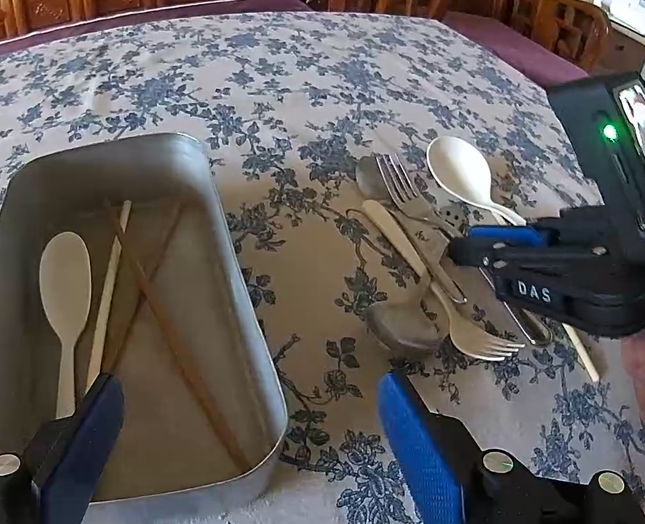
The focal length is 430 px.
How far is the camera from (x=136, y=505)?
11.6 centimetres

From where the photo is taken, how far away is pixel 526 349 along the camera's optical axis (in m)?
0.24

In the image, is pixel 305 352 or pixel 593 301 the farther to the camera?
pixel 305 352

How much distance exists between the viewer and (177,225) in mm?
268

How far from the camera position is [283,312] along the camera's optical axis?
23.4cm

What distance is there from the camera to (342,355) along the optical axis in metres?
0.22

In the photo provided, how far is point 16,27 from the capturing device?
35.64 inches

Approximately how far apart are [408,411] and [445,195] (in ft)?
0.85

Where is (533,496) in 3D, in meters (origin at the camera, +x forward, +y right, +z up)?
(0.067, 0.043, -0.044)

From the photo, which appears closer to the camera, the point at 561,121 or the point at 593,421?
the point at 561,121

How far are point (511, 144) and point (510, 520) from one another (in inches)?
16.72

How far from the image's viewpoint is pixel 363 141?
36.9 centimetres

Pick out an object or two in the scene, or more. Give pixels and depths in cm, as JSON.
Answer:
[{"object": "spoon", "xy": [65, 287], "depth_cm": 20.4}, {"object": "tablecloth", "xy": [184, 85], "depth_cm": 41.5}]

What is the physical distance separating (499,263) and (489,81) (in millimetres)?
442

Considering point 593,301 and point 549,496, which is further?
point 593,301

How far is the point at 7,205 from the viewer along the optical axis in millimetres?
191

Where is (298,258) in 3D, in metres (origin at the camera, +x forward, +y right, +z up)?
(0.264, -0.015, 0.002)

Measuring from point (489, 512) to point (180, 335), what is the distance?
18.2cm
